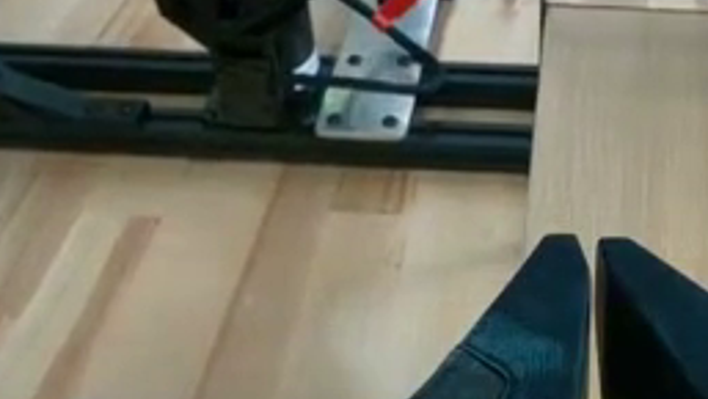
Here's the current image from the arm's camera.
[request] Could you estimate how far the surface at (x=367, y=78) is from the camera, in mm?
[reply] 527
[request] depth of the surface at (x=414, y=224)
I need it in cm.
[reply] 47.5
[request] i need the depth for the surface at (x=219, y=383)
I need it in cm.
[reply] 42.4
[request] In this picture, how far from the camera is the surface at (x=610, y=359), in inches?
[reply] 3.5
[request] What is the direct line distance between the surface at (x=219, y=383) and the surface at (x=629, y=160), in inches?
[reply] 8.8
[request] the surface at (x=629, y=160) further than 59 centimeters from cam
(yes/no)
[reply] no
